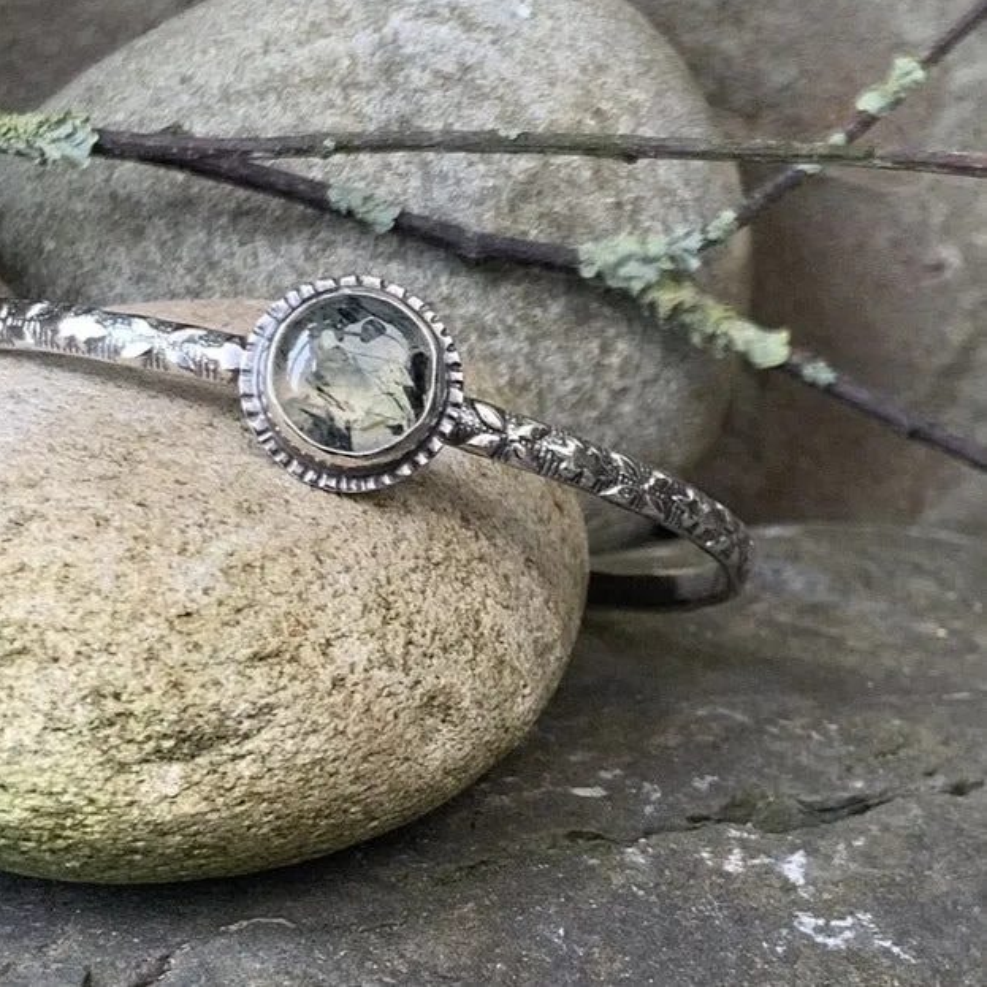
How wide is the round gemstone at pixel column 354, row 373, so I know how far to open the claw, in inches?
0.5 inches
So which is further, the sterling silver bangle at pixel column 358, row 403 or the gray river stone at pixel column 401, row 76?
the gray river stone
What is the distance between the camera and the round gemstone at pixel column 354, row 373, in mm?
149 millimetres
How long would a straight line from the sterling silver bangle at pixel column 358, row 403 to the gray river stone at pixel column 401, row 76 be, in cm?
4.4 centimetres
